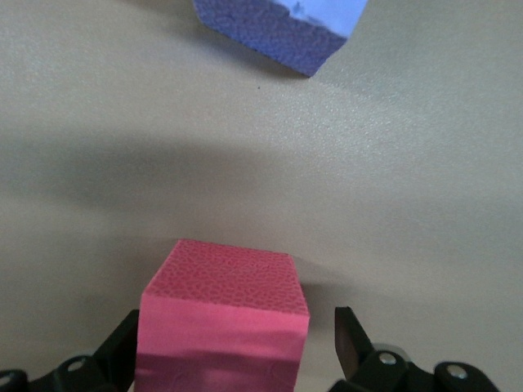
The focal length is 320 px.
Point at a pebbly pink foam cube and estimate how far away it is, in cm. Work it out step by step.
Location: (224, 322)
Endpoints: (140, 314), (307, 326)
Size in the image = sqrt((307 - 140)^2 + (326 - 314)^2) = 167 px
Physical size: about 5.7 cm
Depth = focal length * physical size / size in the image = 320 * 5.7 / 167 = 10.9 cm
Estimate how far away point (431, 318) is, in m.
0.18
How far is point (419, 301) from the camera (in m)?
0.17
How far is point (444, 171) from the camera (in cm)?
16.2
